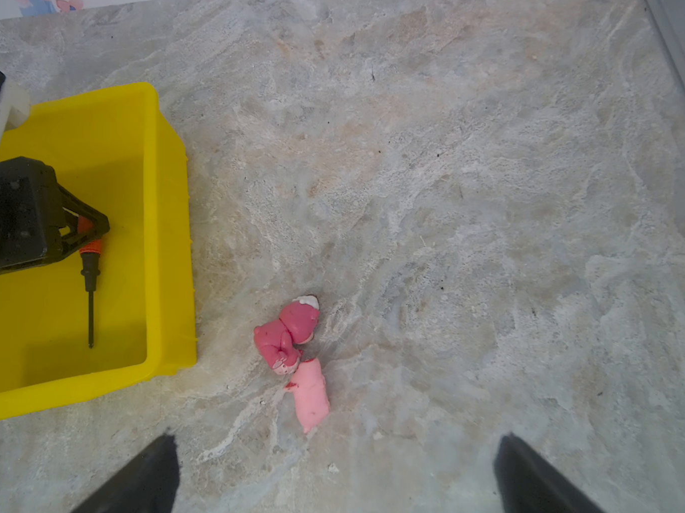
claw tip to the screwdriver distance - 327 mm
